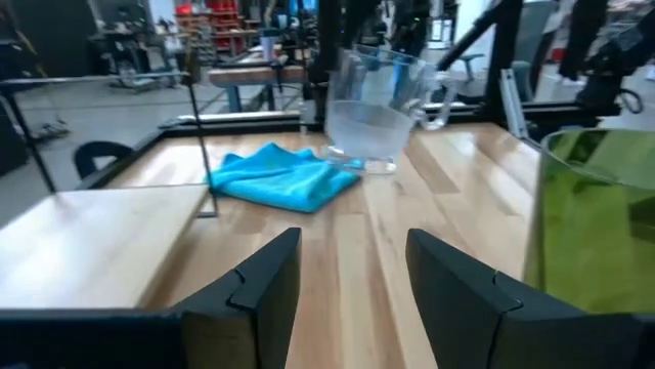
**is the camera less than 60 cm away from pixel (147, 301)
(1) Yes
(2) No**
1

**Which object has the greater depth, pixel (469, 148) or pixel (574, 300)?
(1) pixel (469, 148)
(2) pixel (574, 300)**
1

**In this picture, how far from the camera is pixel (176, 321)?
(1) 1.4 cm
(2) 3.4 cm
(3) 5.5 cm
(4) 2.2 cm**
2

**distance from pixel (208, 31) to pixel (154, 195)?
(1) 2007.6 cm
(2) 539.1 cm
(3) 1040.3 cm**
2

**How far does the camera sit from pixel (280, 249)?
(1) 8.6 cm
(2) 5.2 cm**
1

